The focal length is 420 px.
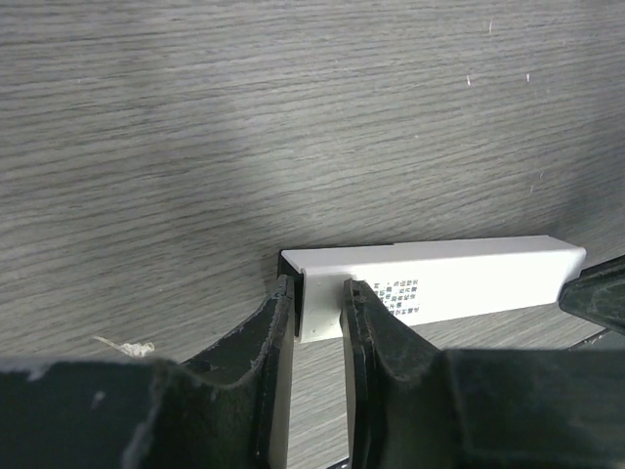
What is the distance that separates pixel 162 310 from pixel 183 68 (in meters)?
0.082

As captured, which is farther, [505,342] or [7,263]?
[505,342]

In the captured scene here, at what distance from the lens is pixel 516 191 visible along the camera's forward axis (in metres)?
0.204

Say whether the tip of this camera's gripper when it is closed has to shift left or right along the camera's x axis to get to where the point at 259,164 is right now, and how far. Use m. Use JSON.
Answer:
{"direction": "left", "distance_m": 0.023}

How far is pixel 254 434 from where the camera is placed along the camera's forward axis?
0.073 metres

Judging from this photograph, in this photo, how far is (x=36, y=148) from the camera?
123 mm

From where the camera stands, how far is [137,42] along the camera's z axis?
0.408ft

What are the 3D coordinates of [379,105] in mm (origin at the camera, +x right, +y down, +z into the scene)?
(26, -50, 160)

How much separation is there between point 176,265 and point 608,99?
22.6 centimetres

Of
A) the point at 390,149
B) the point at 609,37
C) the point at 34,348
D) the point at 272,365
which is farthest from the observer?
the point at 609,37

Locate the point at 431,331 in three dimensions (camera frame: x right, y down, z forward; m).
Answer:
(0.060, 0.049, 0.210)

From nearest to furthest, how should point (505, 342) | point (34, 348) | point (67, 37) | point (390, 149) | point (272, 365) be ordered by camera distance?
point (272, 365) → point (67, 37) → point (34, 348) → point (390, 149) → point (505, 342)

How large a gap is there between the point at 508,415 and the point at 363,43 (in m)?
0.144

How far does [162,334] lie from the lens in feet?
0.508

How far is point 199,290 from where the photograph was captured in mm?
155

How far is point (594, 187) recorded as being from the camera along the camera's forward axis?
22.7 centimetres

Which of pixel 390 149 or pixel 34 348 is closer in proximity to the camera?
pixel 34 348

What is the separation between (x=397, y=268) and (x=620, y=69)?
6.59 inches

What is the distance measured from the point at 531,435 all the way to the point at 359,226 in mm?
145

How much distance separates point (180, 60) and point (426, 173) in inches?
4.13

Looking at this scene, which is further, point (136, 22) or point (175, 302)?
point (175, 302)

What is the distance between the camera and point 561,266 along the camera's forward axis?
0.644ft

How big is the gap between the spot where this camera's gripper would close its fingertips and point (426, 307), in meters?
0.047

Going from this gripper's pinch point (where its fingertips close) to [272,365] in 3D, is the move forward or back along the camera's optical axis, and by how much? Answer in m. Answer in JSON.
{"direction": "back", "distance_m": 0.056}

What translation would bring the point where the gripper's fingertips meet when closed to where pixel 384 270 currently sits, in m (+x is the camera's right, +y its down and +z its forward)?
(0.022, -0.006, 0.005)

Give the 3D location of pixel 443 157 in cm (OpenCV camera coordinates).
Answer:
(5.7, -3.3, 18.0)

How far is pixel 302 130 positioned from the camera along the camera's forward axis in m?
0.152
